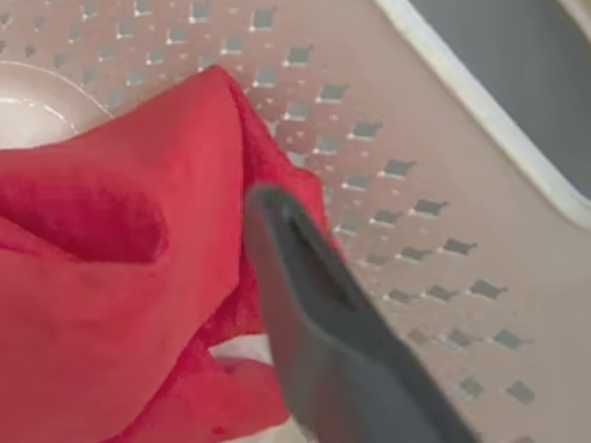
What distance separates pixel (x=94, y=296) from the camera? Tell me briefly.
The distance between the lens and pixel (x=94, y=296) is 6.2 inches.

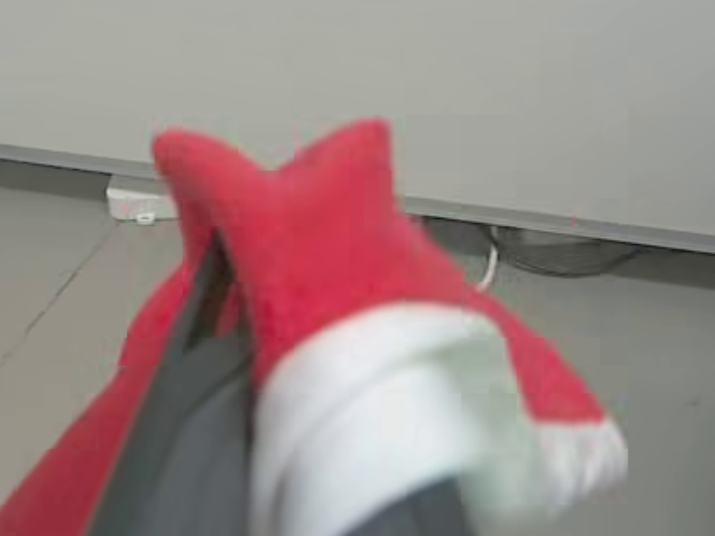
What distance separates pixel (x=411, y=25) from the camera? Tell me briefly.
The distance between the lens and pixel (x=411, y=25) is 28.4 inches.

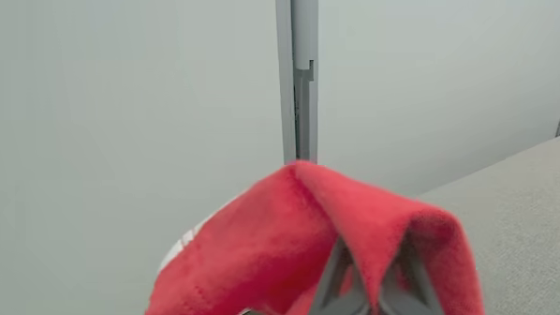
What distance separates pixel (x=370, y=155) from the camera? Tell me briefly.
The distance between the lens and pixel (x=370, y=155) is 36.1 inches.

